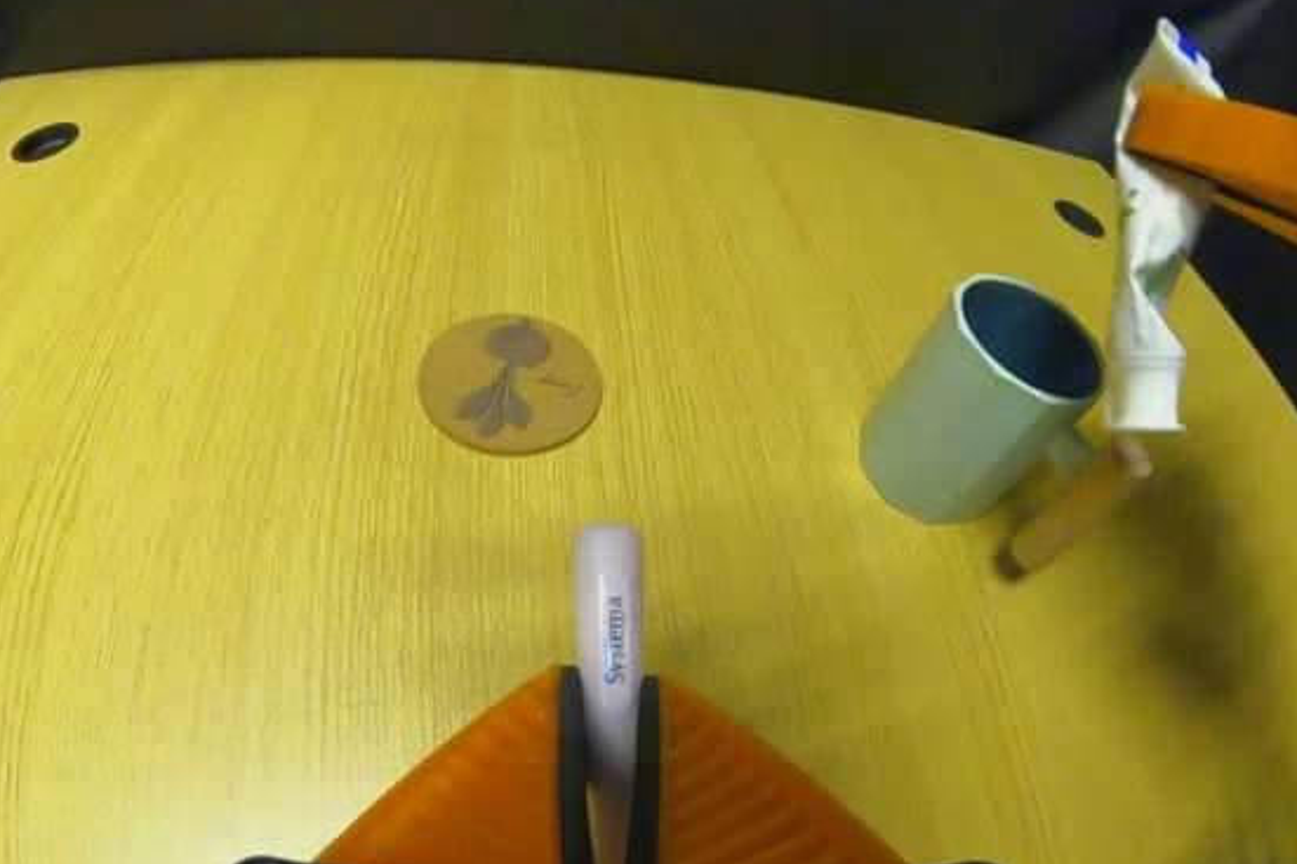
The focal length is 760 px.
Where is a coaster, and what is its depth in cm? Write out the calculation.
Location: (511, 375)
Edges: (420, 383), (601, 383)
Apparent span = 601 - 420 = 181 px
Actual span ~ 8.6 cm
Depth = focal length * actual span / apparent span = 760 * 8.6 / 181 = 36.1 cm
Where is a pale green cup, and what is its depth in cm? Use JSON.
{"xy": [992, 387], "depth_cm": 26.3}
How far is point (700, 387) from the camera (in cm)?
38.1
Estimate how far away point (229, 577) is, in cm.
25.4
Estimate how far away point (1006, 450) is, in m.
0.277
